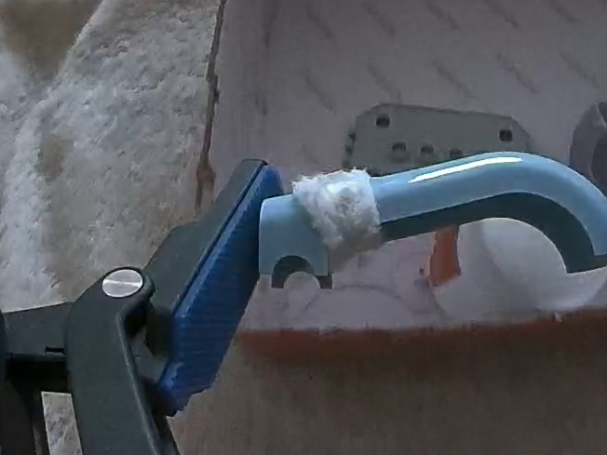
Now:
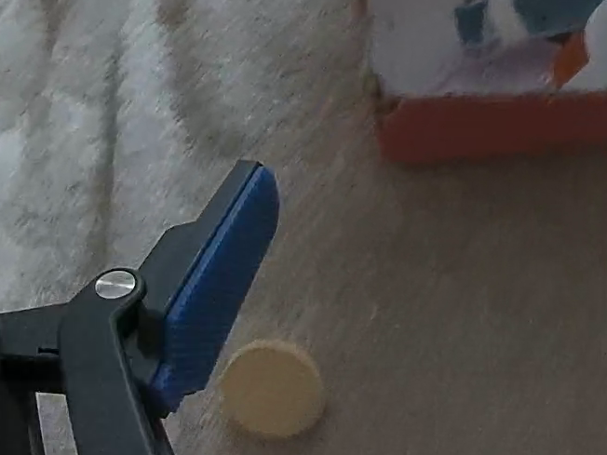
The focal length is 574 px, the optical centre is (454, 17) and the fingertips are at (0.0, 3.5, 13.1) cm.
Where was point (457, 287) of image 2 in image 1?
out of view
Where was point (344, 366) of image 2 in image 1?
out of view
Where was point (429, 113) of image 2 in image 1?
[272, 340]
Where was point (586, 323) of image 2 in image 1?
out of view
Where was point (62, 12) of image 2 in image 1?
out of view
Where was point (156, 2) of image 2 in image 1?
[37, 146]
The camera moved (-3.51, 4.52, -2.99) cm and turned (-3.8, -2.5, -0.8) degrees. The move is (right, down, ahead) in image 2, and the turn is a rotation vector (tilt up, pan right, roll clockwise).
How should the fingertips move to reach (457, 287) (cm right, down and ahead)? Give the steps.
In image 1: out of view, so can't triangulate
Depth ≈ 16.8 cm
Right of the camera ≈ 0.1 cm
Down from the camera ≈ 8.6 cm
Offset = (right, down, depth) − fingertips = (0.1, 8.6, 16.8) − (0.0, 3.5, 13.1) = (0.1, 5.1, 3.7) cm
Between the fingers? no
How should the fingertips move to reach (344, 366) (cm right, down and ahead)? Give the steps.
In image 1: out of view, so can't triangulate
Depth ≈ 15.1 cm
Right of the camera ≈ -3.4 cm
Down from the camera ≈ 10.8 cm
Offset = (right, down, depth) − fingertips = (-3.4, 10.8, 15.1) − (0.0, 3.5, 13.1) = (-3.4, 7.3, 2.0) cm
Between the fingers? no
